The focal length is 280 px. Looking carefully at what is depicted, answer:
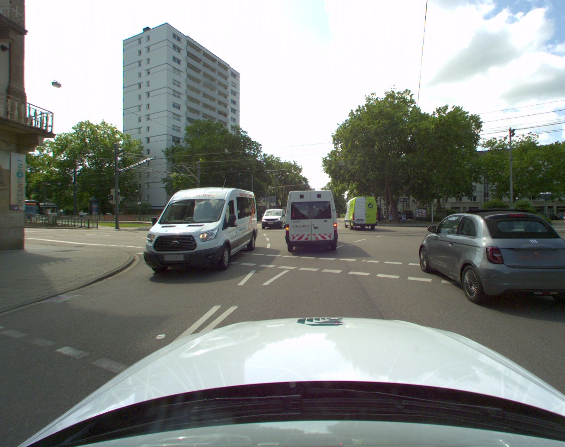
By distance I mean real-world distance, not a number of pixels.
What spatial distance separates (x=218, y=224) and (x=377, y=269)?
4.53 m

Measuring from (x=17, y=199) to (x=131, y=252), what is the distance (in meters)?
4.58

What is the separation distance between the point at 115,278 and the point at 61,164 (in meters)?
70.5

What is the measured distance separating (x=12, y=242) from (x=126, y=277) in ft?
25.3

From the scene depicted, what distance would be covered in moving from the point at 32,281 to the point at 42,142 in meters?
7.87

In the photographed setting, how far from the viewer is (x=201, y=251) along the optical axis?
7611 millimetres

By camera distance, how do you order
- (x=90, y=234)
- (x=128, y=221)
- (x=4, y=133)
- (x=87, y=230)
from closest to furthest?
(x=4, y=133), (x=90, y=234), (x=87, y=230), (x=128, y=221)

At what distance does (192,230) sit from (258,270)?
2.01 m

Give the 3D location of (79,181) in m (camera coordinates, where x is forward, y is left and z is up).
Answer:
(64.17, 42.08, 8.80)

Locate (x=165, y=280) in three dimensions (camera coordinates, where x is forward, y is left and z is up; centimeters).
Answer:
(718, 276, -133)

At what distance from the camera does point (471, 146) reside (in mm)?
31889

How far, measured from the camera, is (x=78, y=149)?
62.4m

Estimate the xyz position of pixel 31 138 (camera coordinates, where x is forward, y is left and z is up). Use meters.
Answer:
(12.23, 9.78, 3.33)

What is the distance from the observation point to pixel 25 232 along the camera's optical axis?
12.8 m

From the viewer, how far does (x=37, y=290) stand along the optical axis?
21.6 ft

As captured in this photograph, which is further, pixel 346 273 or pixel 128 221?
pixel 128 221

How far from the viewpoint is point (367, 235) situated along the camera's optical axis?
55.0 feet

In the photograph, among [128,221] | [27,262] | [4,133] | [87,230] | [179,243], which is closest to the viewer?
[179,243]

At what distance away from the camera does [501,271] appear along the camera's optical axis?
12.1ft

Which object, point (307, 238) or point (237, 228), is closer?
point (237, 228)

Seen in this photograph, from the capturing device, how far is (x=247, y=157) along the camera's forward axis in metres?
61.7

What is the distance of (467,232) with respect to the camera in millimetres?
4759

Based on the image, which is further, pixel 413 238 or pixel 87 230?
pixel 87 230
